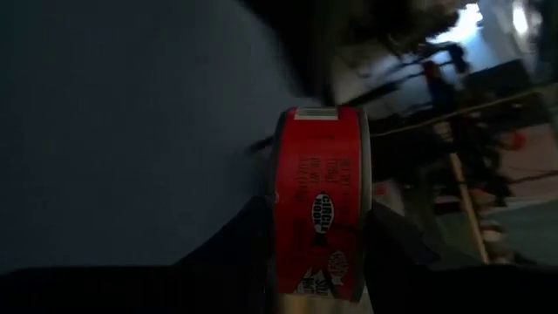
What's the depth of the spot at pixel column 146, row 30 in this frame? A rough figure will do.
0.28 m
Please compute the straight-line distance between the spot at pixel column 107, row 85 and the spot at pixel column 160, row 78. A rough figure will do.
0.05 m
closer to camera: the spot at pixel column 427, row 171 or the spot at pixel column 279, row 67?
the spot at pixel column 279, row 67
Does the spot at pixel column 160, row 78 appear deeper in the image than the spot at pixel column 317, row 159? Write 1 for yes and 0 for no.
1
Say whether the spot at pixel column 107, row 85 sits closer to the lens than the spot at pixel column 359, row 275 does. Write 1 for yes and 0 for no.
0
Estimate how far the spot at pixel column 317, row 159 lies from the spot at pixel column 359, row 275 in the physical scene. A rough figure will do.
0.04 m
